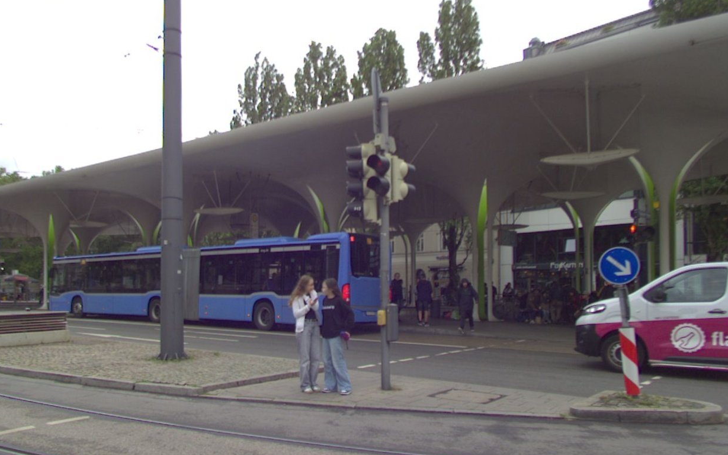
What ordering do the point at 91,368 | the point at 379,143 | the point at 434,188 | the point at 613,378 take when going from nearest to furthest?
the point at 379,143 → the point at 91,368 → the point at 613,378 → the point at 434,188

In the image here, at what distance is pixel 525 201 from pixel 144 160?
23237mm

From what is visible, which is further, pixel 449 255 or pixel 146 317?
pixel 449 255

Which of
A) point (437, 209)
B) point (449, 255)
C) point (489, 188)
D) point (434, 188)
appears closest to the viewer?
point (489, 188)

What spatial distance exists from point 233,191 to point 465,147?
12118mm

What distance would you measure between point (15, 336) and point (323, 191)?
14.6 meters

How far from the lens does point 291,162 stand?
2249 centimetres

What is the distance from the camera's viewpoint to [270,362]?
33.1 ft

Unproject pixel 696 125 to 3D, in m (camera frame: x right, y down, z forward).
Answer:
(9.95, -2.92, 19.50)

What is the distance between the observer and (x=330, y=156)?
891 inches

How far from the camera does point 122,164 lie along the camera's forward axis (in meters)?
23.3

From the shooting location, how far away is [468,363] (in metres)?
11.7

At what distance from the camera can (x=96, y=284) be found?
84.4ft

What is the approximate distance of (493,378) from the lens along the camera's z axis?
9700 mm

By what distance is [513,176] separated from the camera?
25.4 metres

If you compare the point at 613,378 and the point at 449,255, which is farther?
the point at 449,255

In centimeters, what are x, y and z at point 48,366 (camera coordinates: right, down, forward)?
(-527, 225, 923)

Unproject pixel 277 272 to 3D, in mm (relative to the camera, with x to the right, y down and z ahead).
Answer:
(-3105, 1576, 20850)

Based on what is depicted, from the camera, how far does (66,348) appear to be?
12.2 metres

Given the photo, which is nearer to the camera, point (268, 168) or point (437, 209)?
point (268, 168)

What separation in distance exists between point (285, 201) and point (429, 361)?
23305mm

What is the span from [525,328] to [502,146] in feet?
22.5

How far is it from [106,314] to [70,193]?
26.9 ft
